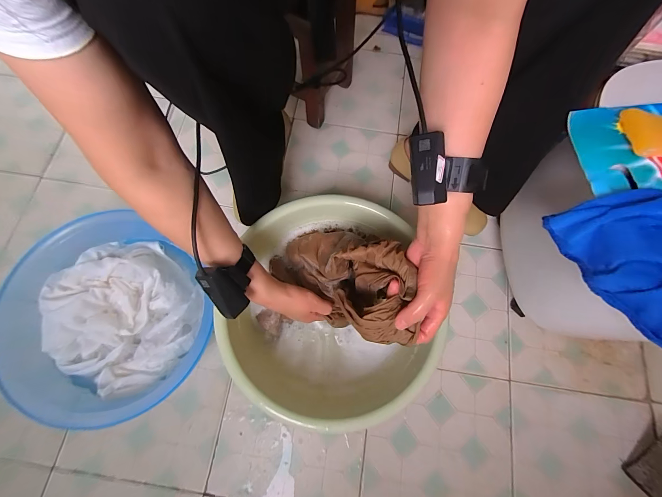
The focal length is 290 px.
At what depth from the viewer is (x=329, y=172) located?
2.155ft

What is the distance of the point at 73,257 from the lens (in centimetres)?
52.3

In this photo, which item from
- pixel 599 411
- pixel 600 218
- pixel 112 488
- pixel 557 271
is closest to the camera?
pixel 600 218

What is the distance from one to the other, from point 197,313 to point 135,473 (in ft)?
0.871

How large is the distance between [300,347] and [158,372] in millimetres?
233

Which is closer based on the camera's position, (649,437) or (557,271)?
(557,271)

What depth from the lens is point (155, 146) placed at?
28.6 centimetres

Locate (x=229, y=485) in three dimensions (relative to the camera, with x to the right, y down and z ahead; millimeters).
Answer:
(-166, 388, 476)

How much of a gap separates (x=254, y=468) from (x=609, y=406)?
630 mm

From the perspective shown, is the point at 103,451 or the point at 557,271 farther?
the point at 103,451

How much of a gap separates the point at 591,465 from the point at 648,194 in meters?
0.482

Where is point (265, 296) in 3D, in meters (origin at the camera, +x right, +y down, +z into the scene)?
(-0.090, 0.067, 0.403)

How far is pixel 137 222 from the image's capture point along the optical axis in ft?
1.909

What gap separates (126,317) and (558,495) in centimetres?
78.0

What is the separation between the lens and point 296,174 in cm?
64.5

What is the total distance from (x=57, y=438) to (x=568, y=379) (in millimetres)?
889

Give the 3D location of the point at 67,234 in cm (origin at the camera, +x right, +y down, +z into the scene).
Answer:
(-44.3, -2.4, 48.8)

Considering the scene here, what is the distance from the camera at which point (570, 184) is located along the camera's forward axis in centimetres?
38.0

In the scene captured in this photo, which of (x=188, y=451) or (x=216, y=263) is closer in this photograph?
(x=216, y=263)

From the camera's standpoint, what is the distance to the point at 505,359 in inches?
21.37

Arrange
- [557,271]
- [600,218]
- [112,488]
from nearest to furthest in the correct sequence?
[600,218]
[557,271]
[112,488]

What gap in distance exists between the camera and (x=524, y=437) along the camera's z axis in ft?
1.651

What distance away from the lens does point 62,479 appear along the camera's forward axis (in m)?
0.468
